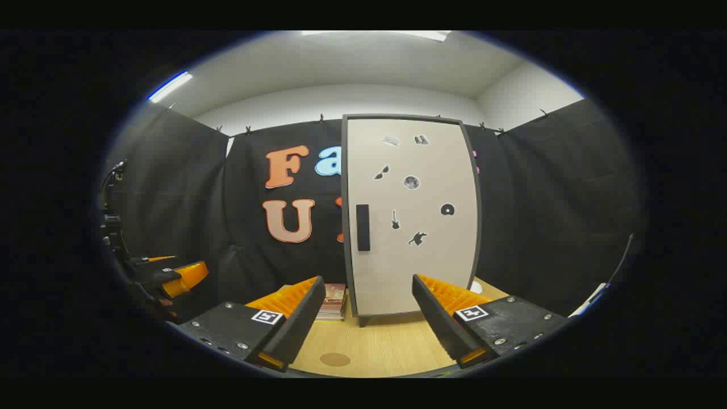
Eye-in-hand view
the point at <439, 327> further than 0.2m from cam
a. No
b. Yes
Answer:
a.
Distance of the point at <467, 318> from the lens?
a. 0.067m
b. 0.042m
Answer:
a.
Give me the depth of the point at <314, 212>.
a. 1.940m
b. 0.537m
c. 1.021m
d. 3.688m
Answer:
c.
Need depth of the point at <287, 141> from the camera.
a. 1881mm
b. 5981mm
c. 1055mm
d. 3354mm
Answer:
c.
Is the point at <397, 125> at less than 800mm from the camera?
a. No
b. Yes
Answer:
b.
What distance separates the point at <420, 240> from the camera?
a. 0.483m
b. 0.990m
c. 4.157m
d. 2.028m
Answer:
a.
